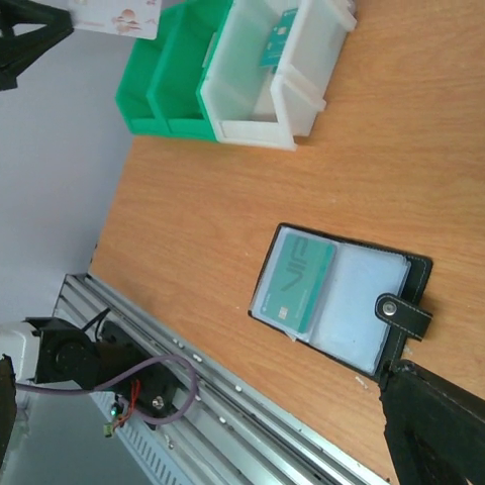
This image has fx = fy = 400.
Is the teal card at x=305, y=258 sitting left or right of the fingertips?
Hmm, right.
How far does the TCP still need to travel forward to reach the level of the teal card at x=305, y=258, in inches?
Around 10.3 inches to go.
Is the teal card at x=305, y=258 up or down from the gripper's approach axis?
In gripper coordinates, the vertical direction toward the teal card at x=305, y=258 is down.
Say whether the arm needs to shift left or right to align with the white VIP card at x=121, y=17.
The white VIP card at x=121, y=17? left.
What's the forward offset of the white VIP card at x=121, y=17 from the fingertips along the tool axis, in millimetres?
About 351 millimetres.
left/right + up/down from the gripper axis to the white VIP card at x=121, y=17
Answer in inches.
Move the gripper 2.8 inches left and 3.9 inches up.
